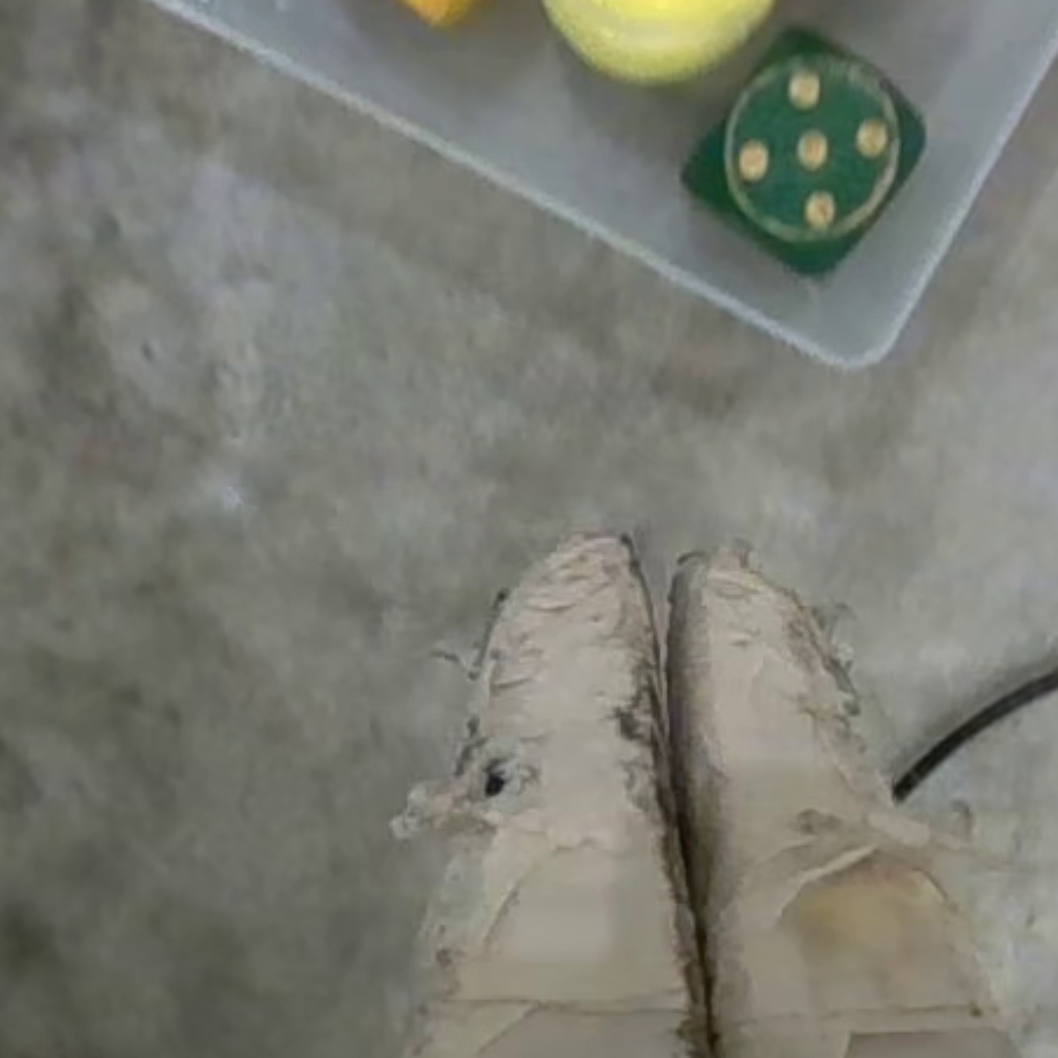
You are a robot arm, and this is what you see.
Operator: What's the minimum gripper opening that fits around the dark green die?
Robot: approx. 4.7 centimeters
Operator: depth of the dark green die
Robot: approx. 38.5 centimeters
